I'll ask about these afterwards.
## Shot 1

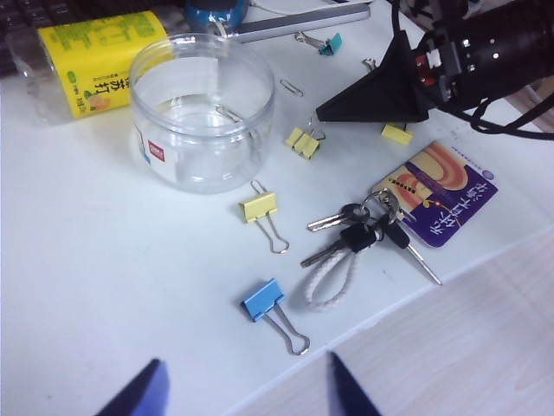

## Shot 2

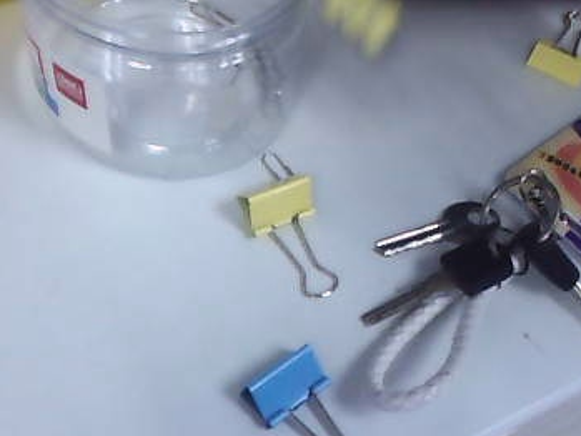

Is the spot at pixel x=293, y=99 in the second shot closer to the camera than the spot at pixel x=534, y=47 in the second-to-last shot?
No

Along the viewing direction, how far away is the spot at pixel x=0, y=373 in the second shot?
236 millimetres

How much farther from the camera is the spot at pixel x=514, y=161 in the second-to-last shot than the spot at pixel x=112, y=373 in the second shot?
130 millimetres

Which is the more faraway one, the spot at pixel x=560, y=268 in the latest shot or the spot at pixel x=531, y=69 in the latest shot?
The spot at pixel x=531, y=69 in the latest shot

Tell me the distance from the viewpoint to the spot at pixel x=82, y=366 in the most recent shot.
240 millimetres

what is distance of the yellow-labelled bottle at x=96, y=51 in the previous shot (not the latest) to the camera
281 millimetres

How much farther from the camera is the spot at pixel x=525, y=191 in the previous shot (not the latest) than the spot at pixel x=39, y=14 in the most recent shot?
96 millimetres

